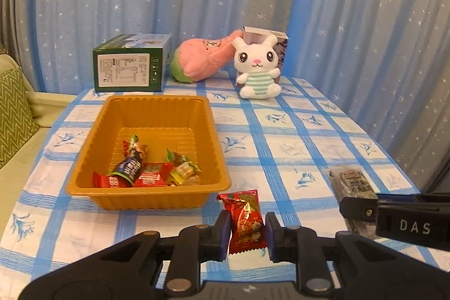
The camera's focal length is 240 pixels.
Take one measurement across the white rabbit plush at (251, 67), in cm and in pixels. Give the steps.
Physical size ≈ 11.2 cm
Endpoints: (236, 69), (276, 65)
Size in pixels = sqrt((276 - 236)^2 + (69 - 65)^2) = 40 px
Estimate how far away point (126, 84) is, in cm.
56.9
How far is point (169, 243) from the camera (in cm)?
9.0
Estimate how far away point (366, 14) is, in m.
0.744
